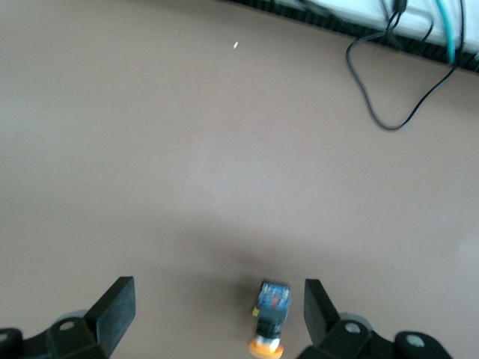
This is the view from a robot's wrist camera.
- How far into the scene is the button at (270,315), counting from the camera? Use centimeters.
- 32.9 cm
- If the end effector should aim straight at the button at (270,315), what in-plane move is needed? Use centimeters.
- 4.5 cm right / 11.3 cm down
